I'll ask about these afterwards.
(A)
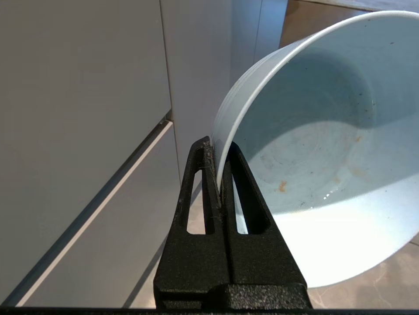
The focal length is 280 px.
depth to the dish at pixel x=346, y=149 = 8.3 inches
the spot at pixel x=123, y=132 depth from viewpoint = 15.3 inches
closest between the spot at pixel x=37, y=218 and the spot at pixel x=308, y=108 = the spot at pixel x=308, y=108
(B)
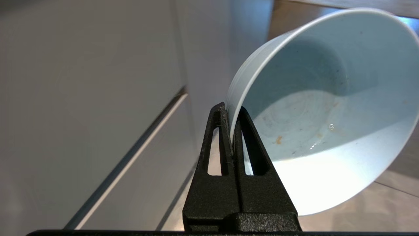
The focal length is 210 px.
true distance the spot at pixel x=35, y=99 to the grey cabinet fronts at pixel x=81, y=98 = 2.0 inches
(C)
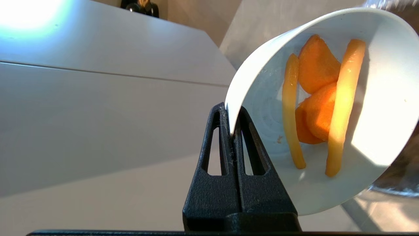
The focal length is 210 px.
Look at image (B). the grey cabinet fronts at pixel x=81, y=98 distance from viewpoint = 10.5 inches
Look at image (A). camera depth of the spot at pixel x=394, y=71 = 6.6 inches
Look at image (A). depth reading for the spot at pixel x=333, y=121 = 8.0 inches
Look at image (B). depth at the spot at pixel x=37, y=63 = 8.3 inches
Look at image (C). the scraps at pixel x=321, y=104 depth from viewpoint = 6.4 inches
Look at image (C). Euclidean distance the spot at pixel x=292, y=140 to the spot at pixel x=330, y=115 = 1.3 inches
